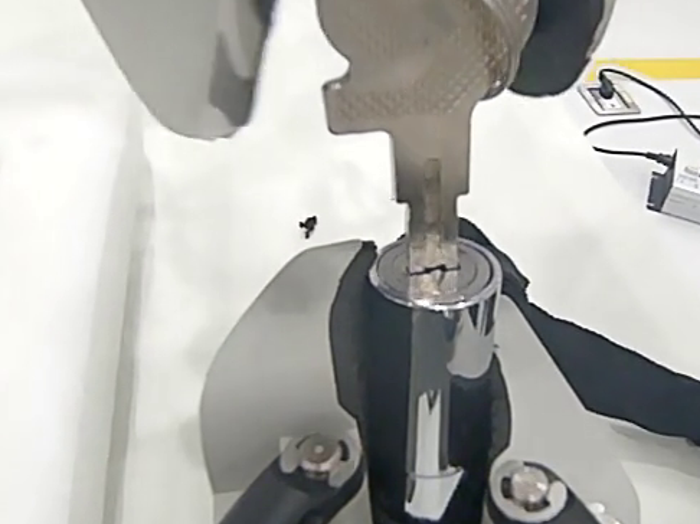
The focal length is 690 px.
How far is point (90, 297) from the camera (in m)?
0.238
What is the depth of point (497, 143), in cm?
40.8
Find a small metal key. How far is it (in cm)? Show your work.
Position in the image: (434, 28)
Opposite edges: (320, 20), (509, 80)
Span in the image = sqrt((509 - 320)^2 + (80 - 20)^2) = 198 px
Real span: about 2.3 cm
Distance from the camera = focal length * real span / span in the image = 690 * 2.3 / 198 = 8.0 cm
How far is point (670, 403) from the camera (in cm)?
26.5
